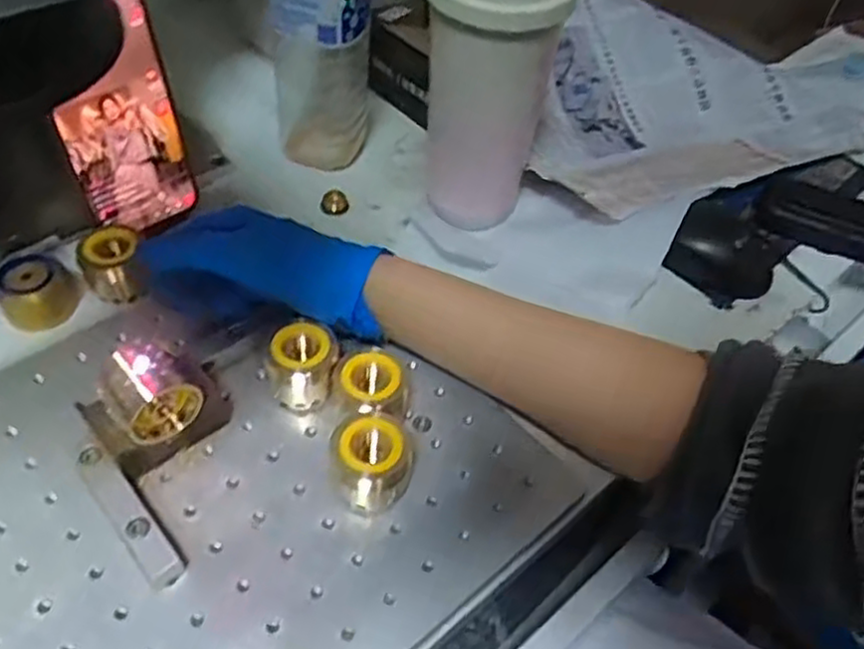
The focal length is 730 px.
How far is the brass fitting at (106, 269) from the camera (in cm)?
45.9
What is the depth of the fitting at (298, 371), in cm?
41.2
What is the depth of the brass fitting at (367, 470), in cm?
38.1
